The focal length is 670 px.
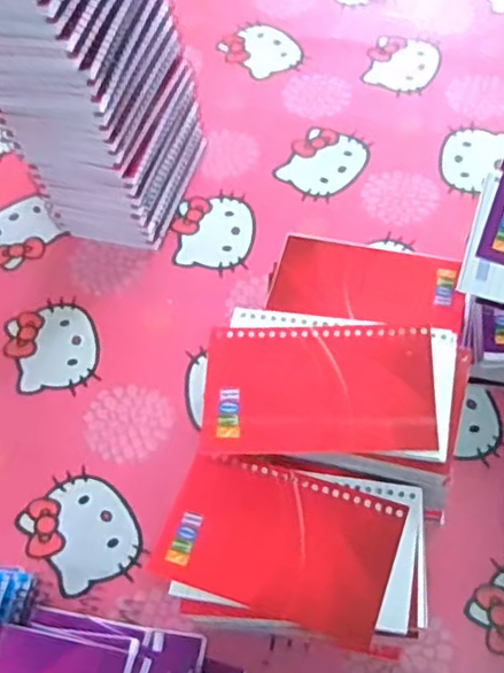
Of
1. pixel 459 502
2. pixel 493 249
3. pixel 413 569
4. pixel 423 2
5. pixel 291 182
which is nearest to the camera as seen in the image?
pixel 413 569

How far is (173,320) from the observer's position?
1.834 feet

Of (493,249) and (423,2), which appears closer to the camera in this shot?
(493,249)

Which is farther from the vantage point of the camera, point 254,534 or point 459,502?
point 459,502

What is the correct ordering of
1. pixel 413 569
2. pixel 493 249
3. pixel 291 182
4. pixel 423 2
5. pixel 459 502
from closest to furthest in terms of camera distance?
1. pixel 413 569
2. pixel 493 249
3. pixel 459 502
4. pixel 291 182
5. pixel 423 2

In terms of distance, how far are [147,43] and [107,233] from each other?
0.520ft

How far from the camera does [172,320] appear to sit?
55.9cm

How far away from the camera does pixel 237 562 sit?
37.6 centimetres

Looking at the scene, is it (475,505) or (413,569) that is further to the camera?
(475,505)

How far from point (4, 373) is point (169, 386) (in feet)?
0.446

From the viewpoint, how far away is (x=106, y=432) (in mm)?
517

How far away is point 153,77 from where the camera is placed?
53.7cm

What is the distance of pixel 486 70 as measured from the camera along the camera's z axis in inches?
26.32

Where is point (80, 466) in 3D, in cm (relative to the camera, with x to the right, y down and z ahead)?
(-12.5, 9.8, 50.5)

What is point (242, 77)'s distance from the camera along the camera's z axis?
27.84 inches

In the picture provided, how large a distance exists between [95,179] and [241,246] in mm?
128

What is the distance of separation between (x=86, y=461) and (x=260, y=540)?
0.181m

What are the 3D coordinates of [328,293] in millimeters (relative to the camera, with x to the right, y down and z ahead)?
(54, -29, 458)

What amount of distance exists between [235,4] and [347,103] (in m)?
0.205

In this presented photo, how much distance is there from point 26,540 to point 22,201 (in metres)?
0.314

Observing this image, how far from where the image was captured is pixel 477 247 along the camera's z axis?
0.407 meters

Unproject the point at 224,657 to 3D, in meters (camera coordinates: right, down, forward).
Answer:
(-0.017, 0.206, 0.416)

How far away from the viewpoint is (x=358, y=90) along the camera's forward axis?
2.220 ft
